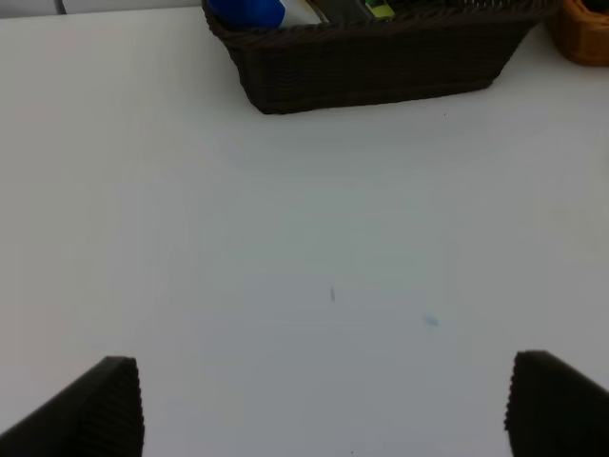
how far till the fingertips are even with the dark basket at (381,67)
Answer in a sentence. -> In the pointing direction, the distance still to close between the jaws and the dark basket at (381,67) is 16.5 inches.
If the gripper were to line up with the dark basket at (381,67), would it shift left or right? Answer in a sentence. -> With the gripper as reference, the dark basket at (381,67) sits to the right.
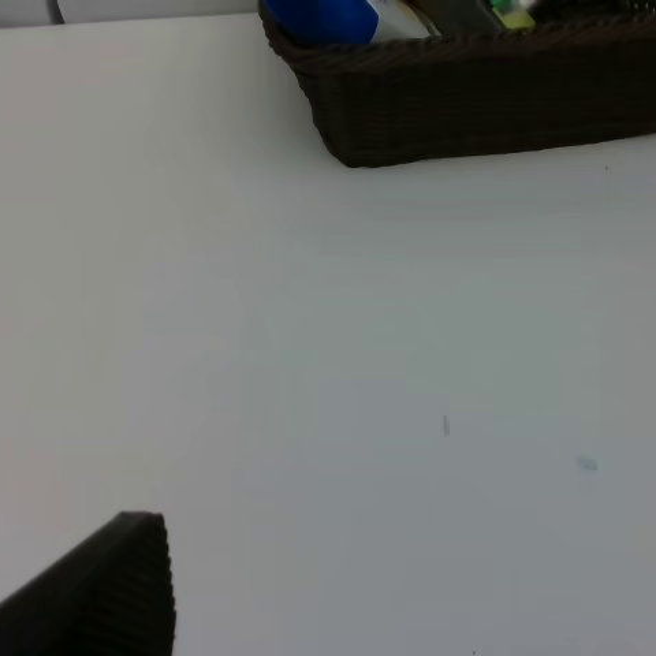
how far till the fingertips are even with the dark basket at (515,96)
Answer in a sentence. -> In the pointing direction, the distance still to close between the jaws and the dark basket at (515,96) is 16.4 inches.
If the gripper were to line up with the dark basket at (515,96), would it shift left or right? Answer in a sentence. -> With the gripper as reference, the dark basket at (515,96) sits to the right.
